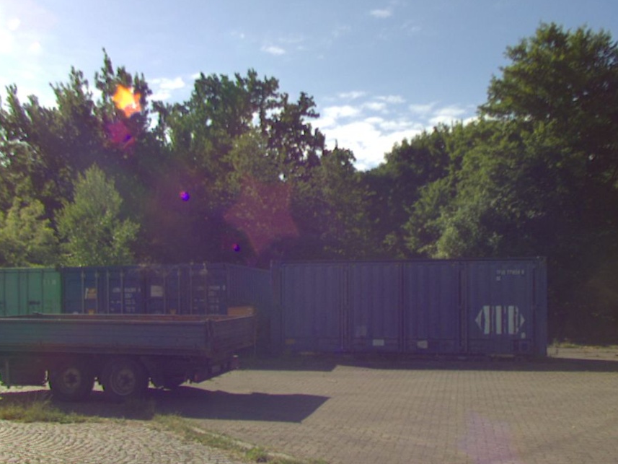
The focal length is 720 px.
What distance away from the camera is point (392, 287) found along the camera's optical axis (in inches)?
741

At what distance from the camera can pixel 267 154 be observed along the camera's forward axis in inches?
1777

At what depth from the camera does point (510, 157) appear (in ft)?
105

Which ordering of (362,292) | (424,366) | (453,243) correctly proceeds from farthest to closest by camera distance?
(453,243) > (362,292) > (424,366)

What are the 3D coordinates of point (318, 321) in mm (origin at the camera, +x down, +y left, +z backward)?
(2322, -251, -19105)

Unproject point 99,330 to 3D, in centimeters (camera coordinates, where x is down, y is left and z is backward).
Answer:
(156, 340, -1149)

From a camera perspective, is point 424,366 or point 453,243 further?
point 453,243

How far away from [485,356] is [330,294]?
425 centimetres

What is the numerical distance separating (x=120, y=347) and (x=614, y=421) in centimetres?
731

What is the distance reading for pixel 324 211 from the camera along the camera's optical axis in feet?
151

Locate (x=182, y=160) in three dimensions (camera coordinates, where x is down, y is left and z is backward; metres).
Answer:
(-4.22, 7.72, -44.30)

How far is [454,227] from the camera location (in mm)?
32729

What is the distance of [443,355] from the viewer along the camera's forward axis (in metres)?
18.4

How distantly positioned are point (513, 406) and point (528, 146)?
2226cm

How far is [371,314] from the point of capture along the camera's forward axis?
18.8 m

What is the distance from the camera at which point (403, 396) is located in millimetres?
11763

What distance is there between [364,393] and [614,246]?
22.5 m

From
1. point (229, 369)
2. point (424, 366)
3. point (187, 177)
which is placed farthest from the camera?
point (187, 177)

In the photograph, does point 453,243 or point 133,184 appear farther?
point 133,184

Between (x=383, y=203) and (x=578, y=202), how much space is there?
38.1 m

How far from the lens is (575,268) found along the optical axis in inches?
1384

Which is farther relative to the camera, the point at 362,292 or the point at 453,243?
the point at 453,243

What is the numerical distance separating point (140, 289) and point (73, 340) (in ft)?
26.2
